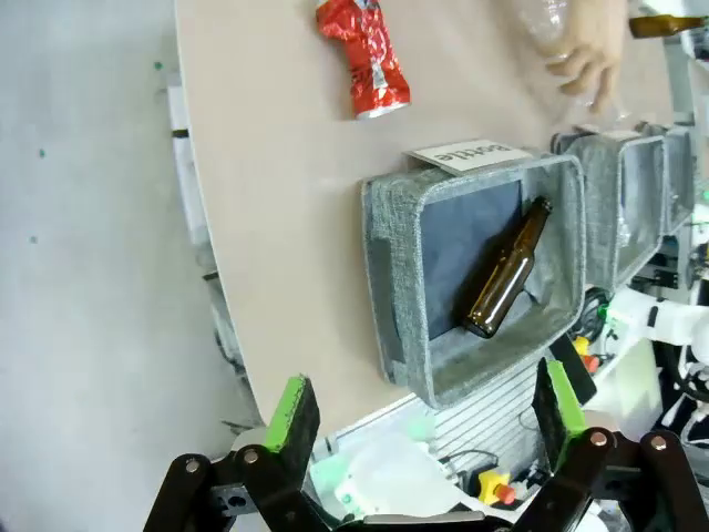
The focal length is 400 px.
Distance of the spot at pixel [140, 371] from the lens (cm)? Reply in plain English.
The estimated depth of the spot at pixel [140, 371] from the camera is 111.0 centimetres.
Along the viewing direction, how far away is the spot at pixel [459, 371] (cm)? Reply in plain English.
From the viewpoint of this photo, the spot at pixel [459, 371] is 44.6 centimetres away.
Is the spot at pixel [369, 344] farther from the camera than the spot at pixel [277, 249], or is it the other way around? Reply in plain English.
In terms of distance to the camera, between the spot at pixel [369, 344] and the spot at pixel [277, 249] the larger belongs to the spot at pixel [369, 344].
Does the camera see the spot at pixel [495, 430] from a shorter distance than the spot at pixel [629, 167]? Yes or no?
No.
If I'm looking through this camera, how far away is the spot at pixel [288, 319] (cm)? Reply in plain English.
The spot at pixel [288, 319] sits 36.6 centimetres from the camera.
